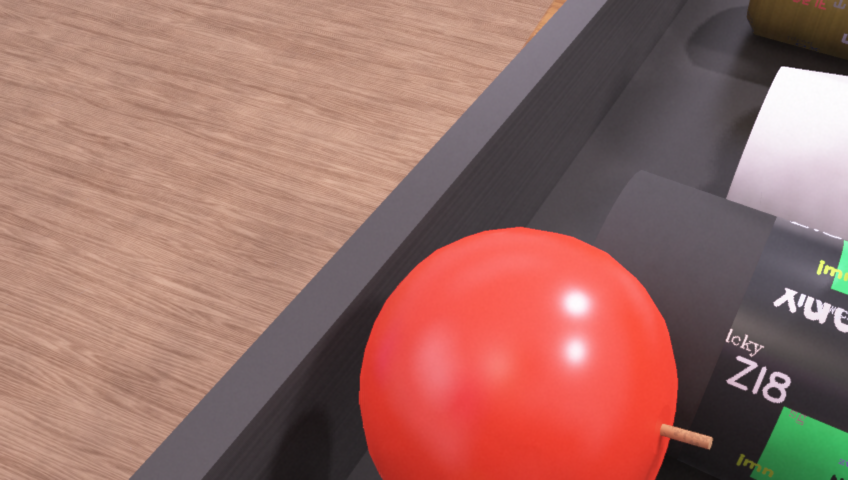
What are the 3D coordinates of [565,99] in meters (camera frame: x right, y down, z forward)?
(0.053, -0.052, 0.323)

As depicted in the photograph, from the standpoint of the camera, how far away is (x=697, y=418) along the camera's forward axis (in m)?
0.224

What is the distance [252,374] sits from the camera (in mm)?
200

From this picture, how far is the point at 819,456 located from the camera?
0.694ft

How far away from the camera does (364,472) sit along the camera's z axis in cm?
26.3

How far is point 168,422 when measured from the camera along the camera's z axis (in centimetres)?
111.8

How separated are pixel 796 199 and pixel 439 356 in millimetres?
159

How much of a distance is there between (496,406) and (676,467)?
12.4 centimetres

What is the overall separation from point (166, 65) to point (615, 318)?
166.2cm

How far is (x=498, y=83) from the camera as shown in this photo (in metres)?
0.285

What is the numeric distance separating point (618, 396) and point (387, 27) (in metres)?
1.716

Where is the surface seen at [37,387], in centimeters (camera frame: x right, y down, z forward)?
(-51.6, 19.7, 115.4)

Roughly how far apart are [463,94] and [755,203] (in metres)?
1.387

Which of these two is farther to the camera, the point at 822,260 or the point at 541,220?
the point at 541,220

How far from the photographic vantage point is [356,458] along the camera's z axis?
10.31 inches

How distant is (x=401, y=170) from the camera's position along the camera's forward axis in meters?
1.483

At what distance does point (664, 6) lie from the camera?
420mm

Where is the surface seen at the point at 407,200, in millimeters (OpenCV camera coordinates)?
(-5, -11, 243)

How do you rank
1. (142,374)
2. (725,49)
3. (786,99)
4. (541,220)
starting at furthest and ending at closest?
(142,374) → (725,49) → (541,220) → (786,99)

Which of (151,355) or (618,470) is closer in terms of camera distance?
(618,470)

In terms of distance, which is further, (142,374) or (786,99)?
(142,374)

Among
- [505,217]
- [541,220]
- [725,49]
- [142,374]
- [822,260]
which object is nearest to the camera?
[822,260]

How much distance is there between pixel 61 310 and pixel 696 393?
1190 millimetres
